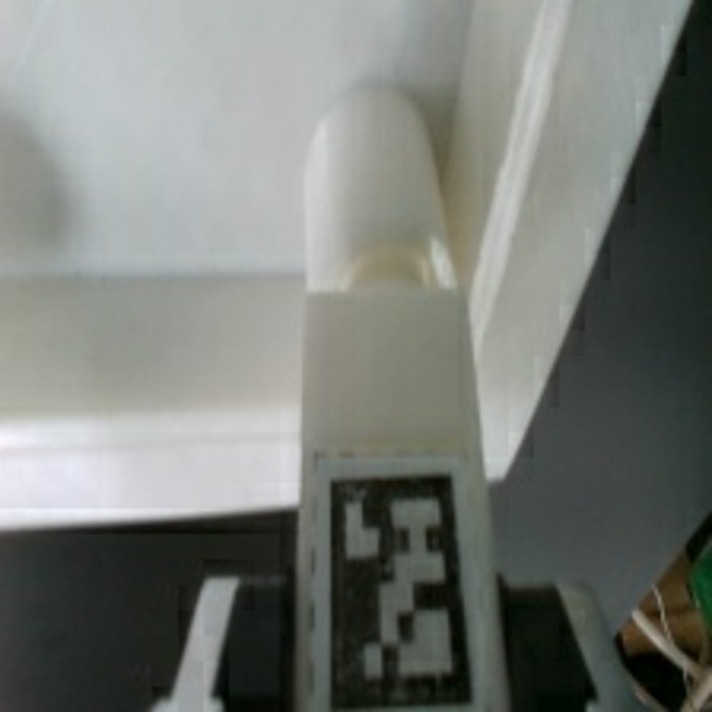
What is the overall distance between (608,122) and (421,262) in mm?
38

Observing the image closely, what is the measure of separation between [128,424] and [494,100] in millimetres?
92

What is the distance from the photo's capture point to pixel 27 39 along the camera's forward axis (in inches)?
3.96

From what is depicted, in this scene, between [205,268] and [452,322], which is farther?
[205,268]

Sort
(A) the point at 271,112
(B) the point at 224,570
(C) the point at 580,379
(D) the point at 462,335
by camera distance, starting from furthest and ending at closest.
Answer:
(B) the point at 224,570
(C) the point at 580,379
(A) the point at 271,112
(D) the point at 462,335

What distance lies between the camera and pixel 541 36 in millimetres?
85

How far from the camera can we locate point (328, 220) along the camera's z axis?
10.6cm

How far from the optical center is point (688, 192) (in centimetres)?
14.4

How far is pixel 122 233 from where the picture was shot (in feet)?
0.410

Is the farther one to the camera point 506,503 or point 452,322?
point 506,503

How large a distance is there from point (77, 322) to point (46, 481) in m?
0.023

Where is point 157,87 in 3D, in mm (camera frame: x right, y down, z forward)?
(-44, -32, 109)

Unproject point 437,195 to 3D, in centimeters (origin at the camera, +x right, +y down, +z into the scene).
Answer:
(1.7, -1.9, 11.2)

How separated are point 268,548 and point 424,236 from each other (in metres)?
0.135

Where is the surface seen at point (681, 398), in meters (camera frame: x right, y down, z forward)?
(0.124, 0.011, 0.196)

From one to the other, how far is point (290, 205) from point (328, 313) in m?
0.051

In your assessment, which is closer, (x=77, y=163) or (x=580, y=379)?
(x=77, y=163)

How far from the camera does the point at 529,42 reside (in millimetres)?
86

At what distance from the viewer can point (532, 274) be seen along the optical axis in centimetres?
11.2

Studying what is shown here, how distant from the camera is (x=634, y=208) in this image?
0.144 metres

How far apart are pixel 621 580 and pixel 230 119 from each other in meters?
0.254

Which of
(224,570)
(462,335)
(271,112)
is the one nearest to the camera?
(462,335)

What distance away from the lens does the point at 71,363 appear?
4.76 inches
